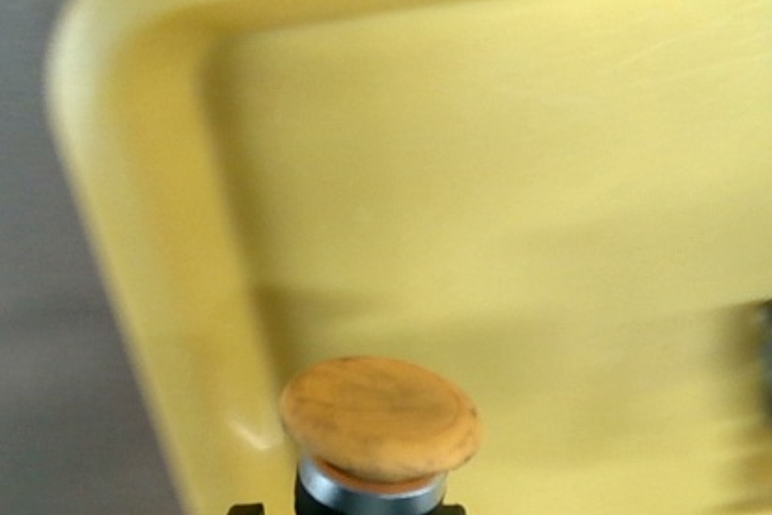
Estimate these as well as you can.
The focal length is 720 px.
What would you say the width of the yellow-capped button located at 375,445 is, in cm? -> Roughly 3.7 cm
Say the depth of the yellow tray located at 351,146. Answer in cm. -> Roughly 18.8 cm
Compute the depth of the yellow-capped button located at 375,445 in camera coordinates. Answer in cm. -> Roughly 12.6 cm
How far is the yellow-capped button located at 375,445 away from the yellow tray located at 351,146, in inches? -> Roughly 3.5 in
